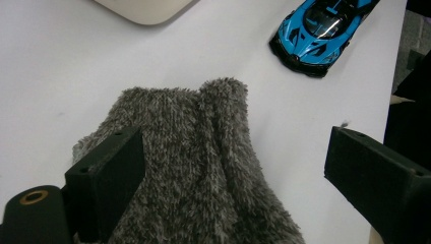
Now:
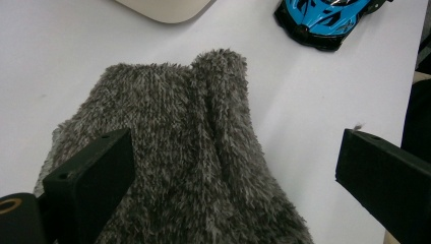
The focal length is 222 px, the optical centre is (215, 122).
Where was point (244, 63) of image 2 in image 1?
[245, 90]
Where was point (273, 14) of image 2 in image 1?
[268, 44]
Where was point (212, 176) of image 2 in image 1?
[219, 187]
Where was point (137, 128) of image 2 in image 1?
[151, 145]
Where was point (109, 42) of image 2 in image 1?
[121, 65]
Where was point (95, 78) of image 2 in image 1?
[111, 99]
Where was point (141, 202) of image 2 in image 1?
[156, 211]
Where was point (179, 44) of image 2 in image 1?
[185, 68]
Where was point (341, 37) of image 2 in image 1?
[327, 66]
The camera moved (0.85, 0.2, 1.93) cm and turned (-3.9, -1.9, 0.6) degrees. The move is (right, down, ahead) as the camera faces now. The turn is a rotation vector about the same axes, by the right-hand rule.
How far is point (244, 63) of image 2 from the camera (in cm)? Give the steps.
In image 1: (245, 90)
Lens distortion: small
Corrected for the turn = (245, 90) rotated by (3.9, 1.9, -0.6) degrees = (253, 74)
Parallax in y = 74 − 63 = 11 px
Pixels from centre = 74 − 122 = -48 px
Depth = (focal length × move down − pixels from centre × move ahead) ÷ parallax = (222 × 0.2 − (-48) × 1.93) ÷ 11 = (44.4 − (-92.64)) ÷ 11 = 137.04 ÷ 11 = 12.5 cm
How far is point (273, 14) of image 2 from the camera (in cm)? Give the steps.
In image 1: (268, 44)
Lens distortion: small
Corrected for the turn = (268, 44) rotated by (3.9, 1.9, -0.6) degrees = (276, 25)
Parallax in y = 25 − 14 = 11 px
Pixels from centre = 25 − 122 = -97 px
Depth = (focal length × move down − pixels from centre × move ahead) ÷ parallax = (222 × 0.2 − (-97) × 1.93) ÷ 11 = (44.4 − (-187.21)) ÷ 11 = 231.61 ÷ 11 = 21.1 cm
